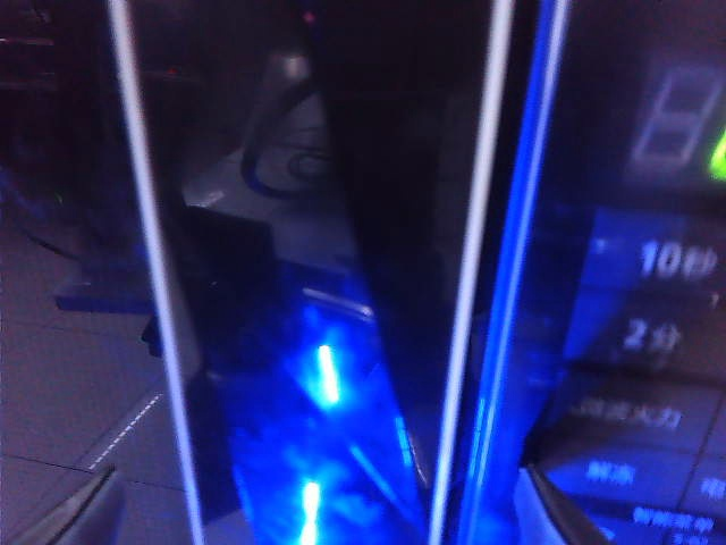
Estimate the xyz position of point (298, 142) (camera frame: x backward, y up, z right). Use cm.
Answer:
(-8.5, 2.1, -1.2)

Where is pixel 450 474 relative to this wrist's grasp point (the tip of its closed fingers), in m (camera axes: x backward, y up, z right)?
(-0.015, -0.006, 0.026)

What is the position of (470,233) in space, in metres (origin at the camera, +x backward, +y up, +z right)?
(-0.091, 0.007, 0.018)

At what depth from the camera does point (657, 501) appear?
102 mm

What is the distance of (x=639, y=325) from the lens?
89 mm

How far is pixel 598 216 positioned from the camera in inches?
3.27

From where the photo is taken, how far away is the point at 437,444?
0.356 feet

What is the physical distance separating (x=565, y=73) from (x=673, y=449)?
2.79 inches

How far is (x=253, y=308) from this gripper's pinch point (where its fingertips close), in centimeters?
3.3

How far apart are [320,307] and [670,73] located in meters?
0.067

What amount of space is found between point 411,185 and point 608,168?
0.031m

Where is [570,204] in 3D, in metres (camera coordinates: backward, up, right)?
(-0.083, 0.011, 0.032)

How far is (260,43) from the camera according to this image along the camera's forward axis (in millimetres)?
80

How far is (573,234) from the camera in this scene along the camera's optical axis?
85 millimetres

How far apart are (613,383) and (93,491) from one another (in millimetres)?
91

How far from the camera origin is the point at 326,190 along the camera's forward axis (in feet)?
0.289

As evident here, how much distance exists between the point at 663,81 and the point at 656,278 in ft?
0.101

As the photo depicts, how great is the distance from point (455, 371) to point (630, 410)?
0.032 metres

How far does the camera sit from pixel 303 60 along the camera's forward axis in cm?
8.0

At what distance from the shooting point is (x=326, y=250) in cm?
9.2
